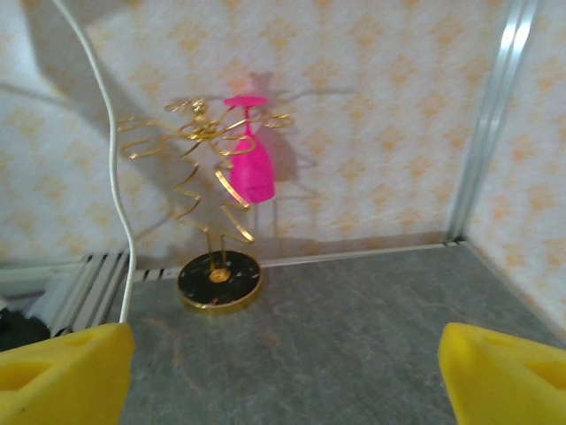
lens-to-pixel (208, 47) distance:
54.6 cm
depth at pixel (540, 121):
56.6 cm
3D distance between pixel (308, 77) and pixel (433, 227):
45.4 cm
depth reading for pixel (433, 227):
79.6 cm
pixel (308, 77) z distance from camera:
58.9 cm
camera range to pixel (284, 82):
58.9 cm
sensor-to-pixel (217, 31) distance:
53.6 cm
depth of pixel (540, 266):
58.4 cm
